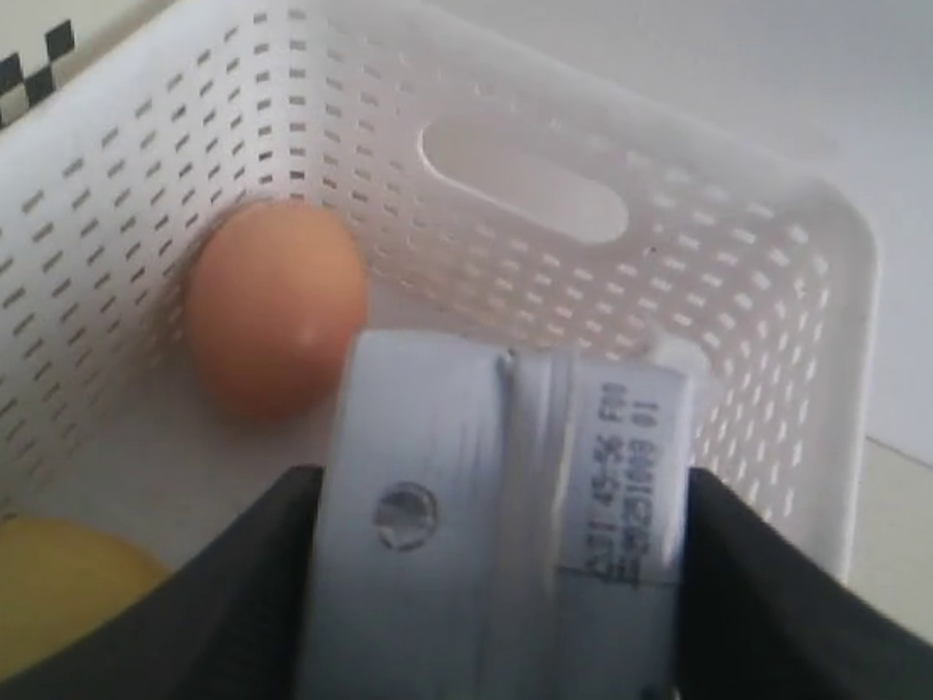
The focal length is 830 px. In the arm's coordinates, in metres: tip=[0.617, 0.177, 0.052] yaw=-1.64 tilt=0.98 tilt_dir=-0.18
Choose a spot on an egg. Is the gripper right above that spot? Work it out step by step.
Egg: pixel (274, 308)
Where the gripper would land: (504, 528)
Offset right in the image ≈ -0.044 m
Offset up in the image ≈ 0.065 m
Image right, in the arm's axes = (cos(yaw), sin(yaw)) = (cos(-1.64), sin(-1.64)) = (-0.069, -0.998)
Image up, in the arm's axes = (-sin(yaw), cos(yaw)) = (0.998, -0.069)
Move = offset right × image right + offset up × image up = -0.044 × (-0.069, -0.998) + 0.065 × (0.998, -0.069) = (0.068, 0.039) m
New position = tip + move = (0.617, 0.177) + (0.068, 0.039) = (0.685, 0.216) m
Length of the move = √(0.068² + 0.039²) = 0.078 m
Lined up (within 0.02 m)? 0.078 ≥ 0.02, so no
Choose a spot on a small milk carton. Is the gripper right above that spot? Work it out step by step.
Small milk carton: pixel (465, 601)
Where the gripper would land: (504, 528)
Offset right in the image ≈ -0.009 m
Offset up in the image ≈ -0.017 m
Image right, in the arm's axes = (cos(yaw), sin(yaw)) = (cos(-1.64), sin(-1.64)) = (-0.069, -0.998)
Image up, in the arm's axes = (-sin(yaw), cos(yaw)) = (0.998, -0.069)
Move = offset right × image right + offset up × image up = -0.009 × (-0.069, -0.998) + (-0.017) × (0.998, -0.069) = (-0.016, 0.010) m
New position = tip + move = (0.617, 0.177) + (-0.016, 0.010) = (0.601, 0.187) m
Length of the move = √((-0.016)² + 0.010²) = 0.019 m
Lined up (within 0.02 m)? 0.019 < 0.02, so yes
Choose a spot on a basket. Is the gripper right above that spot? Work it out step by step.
Basket: pixel (514, 92)
Where the gripper would land: (504, 528)
Offset right in the image ≈ 0.003 m
Offset up in the image ≈ 0.099 m
Image right, in the arm's axes = (cos(yaw), sin(yaw)) = (cos(-1.64), sin(-1.64)) = (-0.069, -0.998)
Image up, in the arm's axes = (-sin(yaw), cos(yaw)) = (0.998, -0.069)
Move = offset right × image right + offset up × image up = 0.003 × (-0.069, -0.998) + 0.099 × (0.998, -0.069) = (0.099, -0.010) m
New position = tip + move = (0.617, 0.177) + (0.099, -0.010) = (0.716, 0.167) m
Length of the move = √(0.099² + (-0.010)²) = 0.100 m
Lined up (within 0.02 m)? 0.100 ≥ 0.02, so no
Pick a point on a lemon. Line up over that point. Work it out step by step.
Lemon: pixel (41, 601)
Where the gripper would land: (504, 528)
Offset right in the image ≈ -0.067 m
Offset up in the image ≈ -0.006 m
Image right, in the arm's axes = (cos(yaw), sin(yaw)) = (cos(-1.64), sin(-1.64)) = (-0.069, -0.998)
Image up, in the arm's axes = (-sin(yaw), cos(yaw)) = (0.998, -0.069)
Move = offset right × image right + offset up × image up = -0.067 × (-0.069, -0.998) + (-0.006) × (0.998, -0.069) = (-0.001, 0.067) m
New position = tip + move = (0.617, 0.177) + (-0.001, 0.067) = (0.616, 0.244) m
Length of the move = √((-0.001)² + 0.067²) = 0.067 m
Lined up already (within 0.02 m)? 0.067 ≥ 0.02, so no
